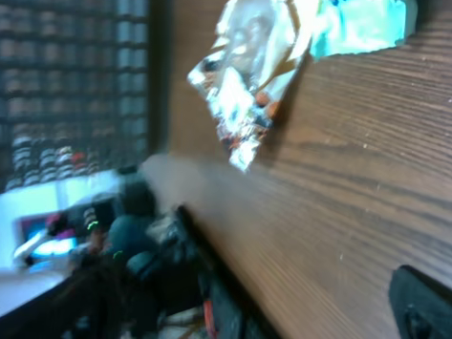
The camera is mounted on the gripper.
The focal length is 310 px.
What's the horizontal offset of the small packet at x=241, y=77 from the tool tip in this view? I need it in meters.
The lateral shift required before the jaws line up with the small packet at x=241, y=77 is 0.014 m to the left.
Find the depth of the small packet at x=241, y=77. I need it in meters.
The depth of the small packet at x=241, y=77 is 0.260 m.
In its own camera frame, must the tool tip rise or drop to point straight at the small packet at x=241, y=77?
In the gripper's camera frame, the direction toward the small packet at x=241, y=77 is up.
